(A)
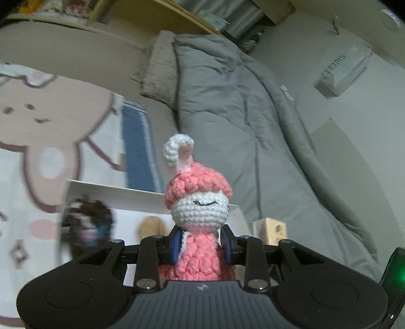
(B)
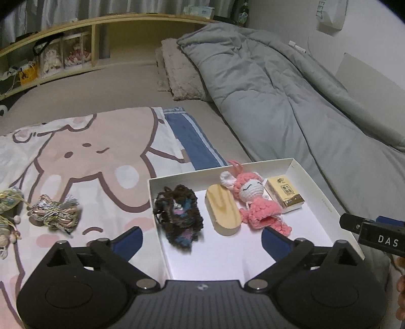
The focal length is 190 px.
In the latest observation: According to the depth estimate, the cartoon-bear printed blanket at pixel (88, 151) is 37cm from the camera.
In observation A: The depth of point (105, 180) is 27cm.
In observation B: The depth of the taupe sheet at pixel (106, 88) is 62cm.
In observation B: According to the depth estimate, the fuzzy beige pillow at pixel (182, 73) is 63cm from the camera.
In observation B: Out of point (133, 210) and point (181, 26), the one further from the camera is point (181, 26).
